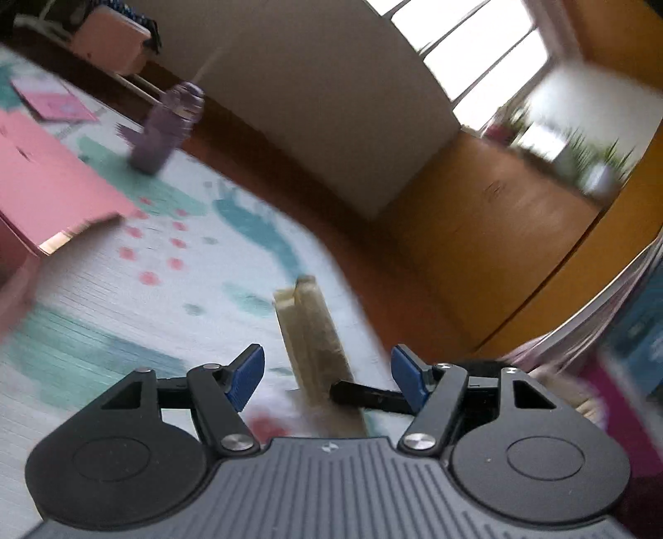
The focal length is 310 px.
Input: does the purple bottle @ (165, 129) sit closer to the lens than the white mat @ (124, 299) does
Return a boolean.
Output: false
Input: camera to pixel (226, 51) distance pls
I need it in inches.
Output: 43.2
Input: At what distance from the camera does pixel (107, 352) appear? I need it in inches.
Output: 8.7
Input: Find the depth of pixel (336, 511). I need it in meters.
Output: 0.040
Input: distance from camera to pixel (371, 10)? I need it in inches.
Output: 44.4
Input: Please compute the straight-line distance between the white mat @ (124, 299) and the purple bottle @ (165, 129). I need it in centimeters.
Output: 35.5
